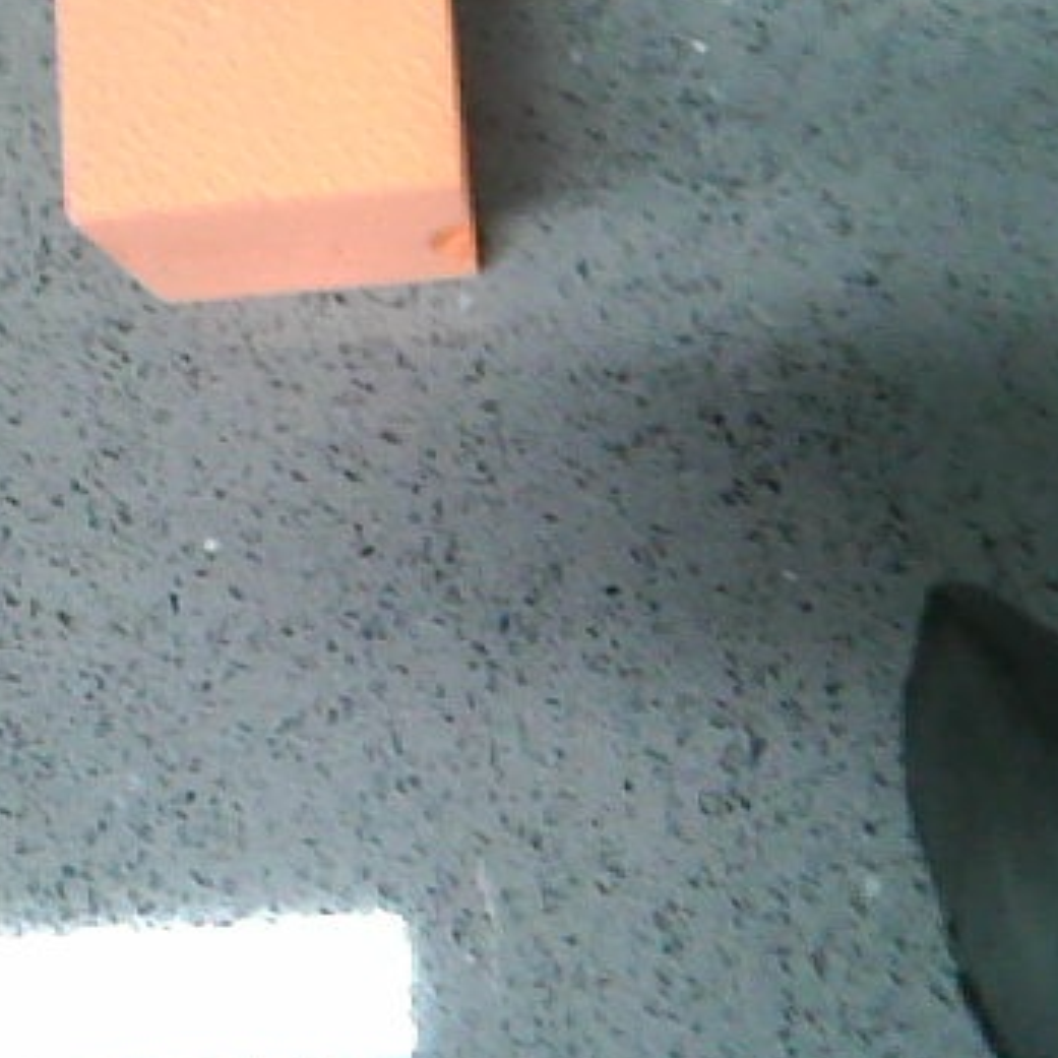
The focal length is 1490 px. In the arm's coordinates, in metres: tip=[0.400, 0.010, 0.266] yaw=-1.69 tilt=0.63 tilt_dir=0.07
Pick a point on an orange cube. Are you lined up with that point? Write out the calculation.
Orange cube: at (260, 71)
Spot straight below the gripper: (546, 711)
Offset right in the image ≈ -0.034 m
Offset up in the image ≈ 0.095 m
Image right, in the arm's axes = (cos(yaw), sin(yaw)) = (cos(-1.69), sin(-1.69)) = (-0.119, -0.993)
Image up, in the arm's axes = (-sin(yaw), cos(yaw)) = (0.993, -0.119)
Move = offset right · image right + offset up · image up = -0.034 · (-0.119, -0.993) + 0.095 · (0.993, -0.119) = (0.098, 0.022) m
Goal = tip + move = (0.400, 0.010) + (0.098, 0.022) = (0.498, 0.032) m
Distance to move = √(0.098² + 0.022²) = 0.100 m
Lined up (within 0.02 m)? 0.100 ≥ 0.02, so no
